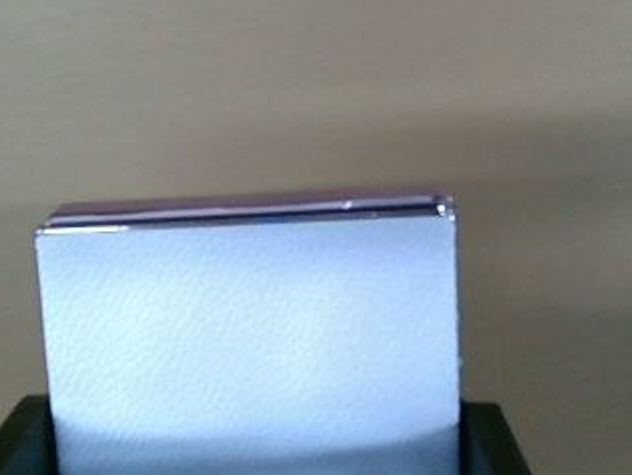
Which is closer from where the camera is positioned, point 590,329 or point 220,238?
point 220,238

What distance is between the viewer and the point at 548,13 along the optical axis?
0.220m

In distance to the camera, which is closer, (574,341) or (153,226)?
(153,226)

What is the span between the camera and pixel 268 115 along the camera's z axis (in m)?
0.227

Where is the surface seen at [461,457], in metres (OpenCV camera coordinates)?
(0.027, 0.040, 0.148)

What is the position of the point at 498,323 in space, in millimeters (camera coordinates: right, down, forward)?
(55, 25, 240)

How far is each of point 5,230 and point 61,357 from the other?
0.362 feet

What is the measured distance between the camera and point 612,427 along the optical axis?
24.8 cm

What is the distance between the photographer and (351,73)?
8.82 inches

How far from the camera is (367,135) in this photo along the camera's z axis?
228 mm

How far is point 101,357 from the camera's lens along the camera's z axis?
0.137 m

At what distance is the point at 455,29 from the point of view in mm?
221

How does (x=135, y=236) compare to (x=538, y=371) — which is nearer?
(x=135, y=236)

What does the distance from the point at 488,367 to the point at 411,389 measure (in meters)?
0.112

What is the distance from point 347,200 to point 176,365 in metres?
0.041

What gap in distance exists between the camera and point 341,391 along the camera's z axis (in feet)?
0.452

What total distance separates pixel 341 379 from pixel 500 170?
4.51 inches

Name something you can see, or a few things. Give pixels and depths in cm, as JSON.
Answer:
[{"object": "phone", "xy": [250, 381], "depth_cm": 13.7}]
